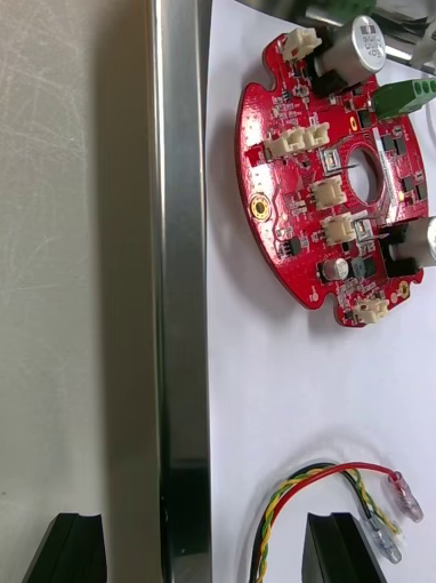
The estimated depth of the spot at (368, 181) from the camera is 16 centimetres.
The distance from the camera to the spot at (130, 500) is 12 centimetres.
The depth of the spot at (32, 141) is 11 centimetres.
The real-world distance between the spot at (32, 141) and the spot at (324, 76) is approximately 9 centimetres.
